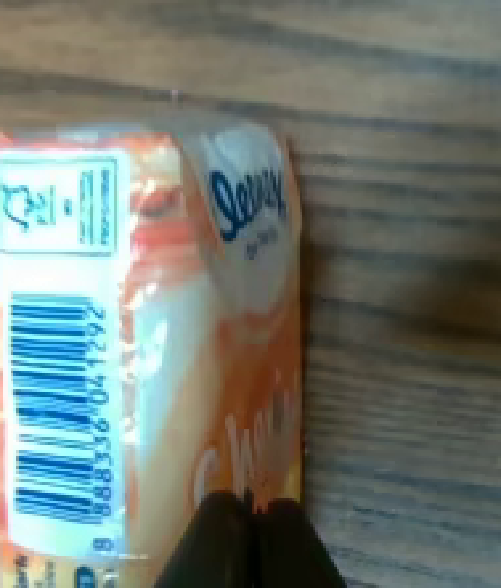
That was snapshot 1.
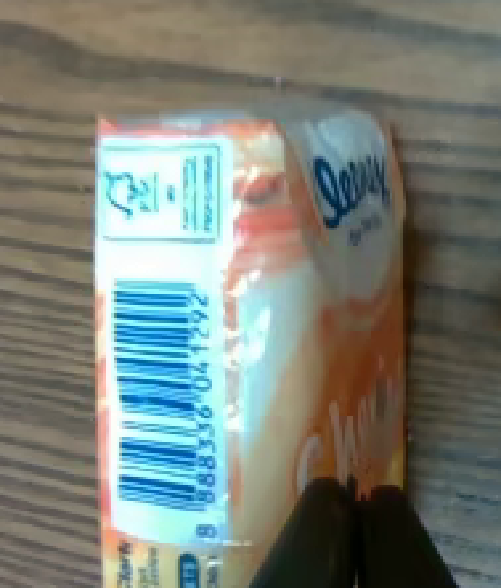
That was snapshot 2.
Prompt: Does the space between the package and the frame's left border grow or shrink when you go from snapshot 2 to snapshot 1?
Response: shrink

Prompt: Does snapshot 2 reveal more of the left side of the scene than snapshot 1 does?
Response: yes

